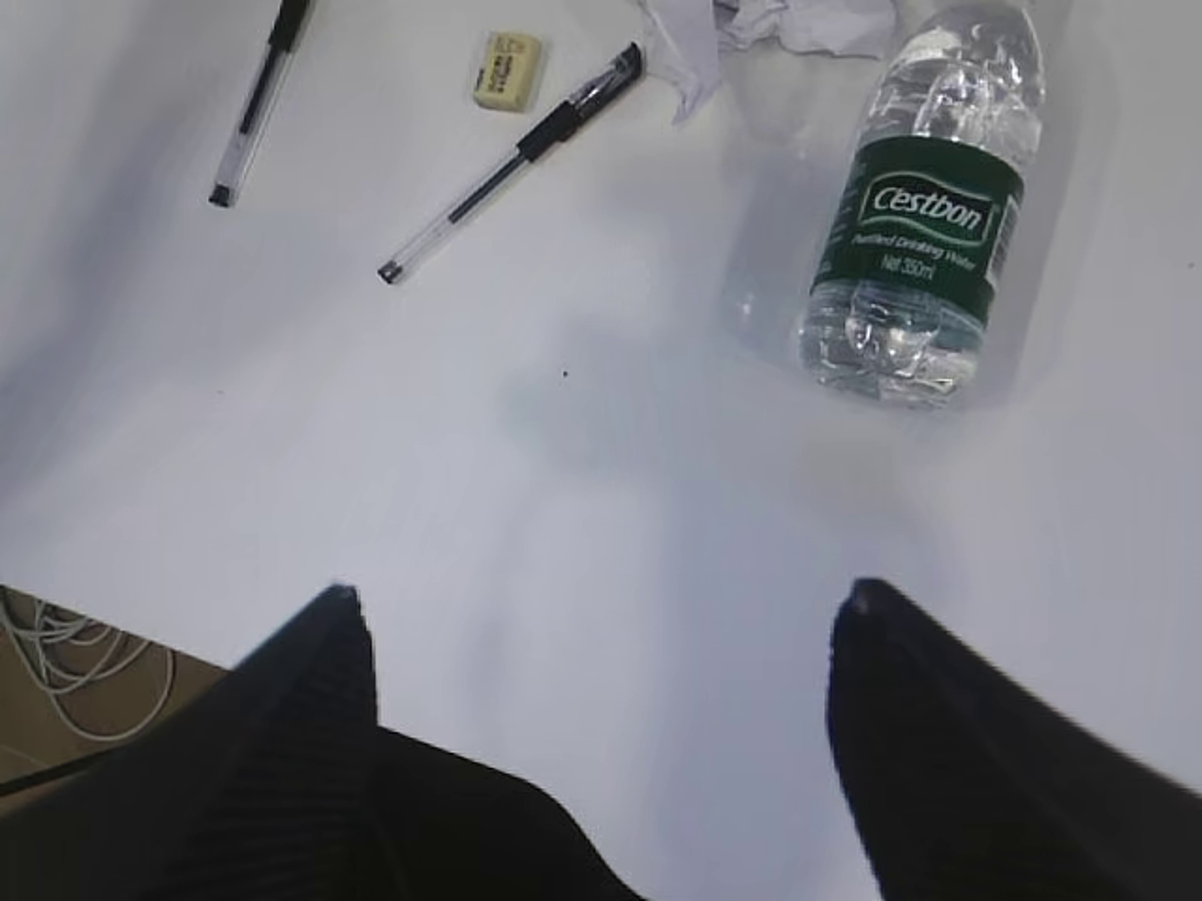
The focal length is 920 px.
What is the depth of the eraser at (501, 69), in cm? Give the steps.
Actual span: about 2.7 cm
Edges: (478, 64), (539, 79)
Apparent span = sqrt((539 - 478)^2 + (79 - 64)^2) = 63 px
Distance from the camera = focal length * actual span / apparent span = 920 * 2.7 / 63 = 39.4 cm
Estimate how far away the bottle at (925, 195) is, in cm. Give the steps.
Actual span: about 5.9 cm
Edges: (849, 174), (1017, 221)
Apparent span = sqrt((1017 - 849)^2 + (221 - 174)^2) = 174 px
Distance from the camera = focal length * actual span / apparent span = 920 * 5.9 / 174 = 31.2 cm
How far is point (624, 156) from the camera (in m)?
0.400
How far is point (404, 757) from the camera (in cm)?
37.0
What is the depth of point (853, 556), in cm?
34.5
